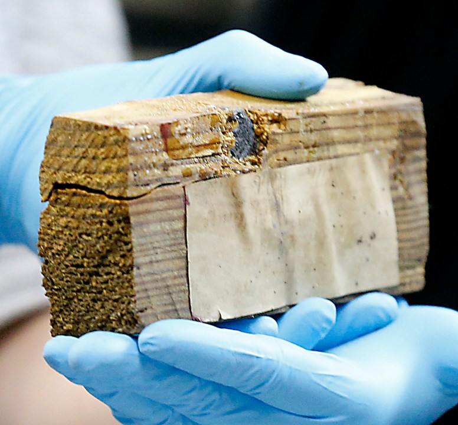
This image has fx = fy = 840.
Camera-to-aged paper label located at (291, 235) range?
32.9 centimetres
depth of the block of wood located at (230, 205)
31.3 centimetres
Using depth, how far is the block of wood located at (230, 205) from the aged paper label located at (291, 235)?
3.1 centimetres
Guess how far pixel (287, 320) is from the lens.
32.9 centimetres
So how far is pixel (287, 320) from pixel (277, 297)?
1.0 centimetres
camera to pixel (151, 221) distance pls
29.8 centimetres
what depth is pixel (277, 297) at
32.7 centimetres
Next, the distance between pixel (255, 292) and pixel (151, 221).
5.1 centimetres
